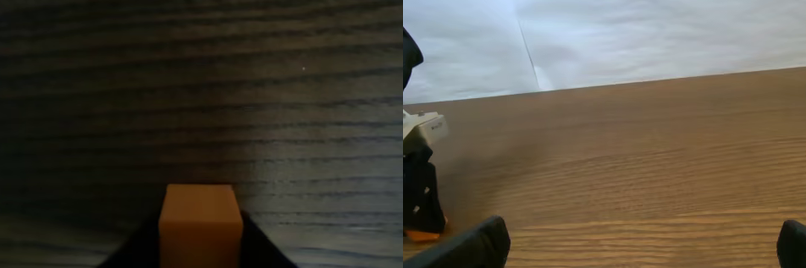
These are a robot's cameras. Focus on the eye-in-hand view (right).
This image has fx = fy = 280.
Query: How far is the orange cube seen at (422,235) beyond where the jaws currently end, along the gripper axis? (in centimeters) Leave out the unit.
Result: 14
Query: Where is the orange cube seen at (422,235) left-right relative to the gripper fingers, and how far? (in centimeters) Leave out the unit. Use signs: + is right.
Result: -24
